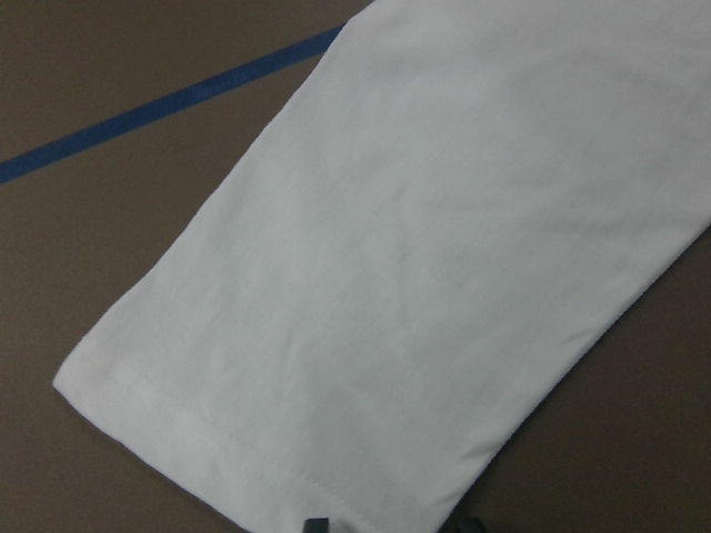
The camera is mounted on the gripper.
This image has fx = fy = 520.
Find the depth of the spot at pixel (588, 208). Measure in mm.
188

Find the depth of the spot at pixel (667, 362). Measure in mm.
169

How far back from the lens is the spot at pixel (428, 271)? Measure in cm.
18.3

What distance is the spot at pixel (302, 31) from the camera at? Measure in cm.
22.2

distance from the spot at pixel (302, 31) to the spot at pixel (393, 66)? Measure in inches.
1.7

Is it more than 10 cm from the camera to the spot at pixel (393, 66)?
Yes.

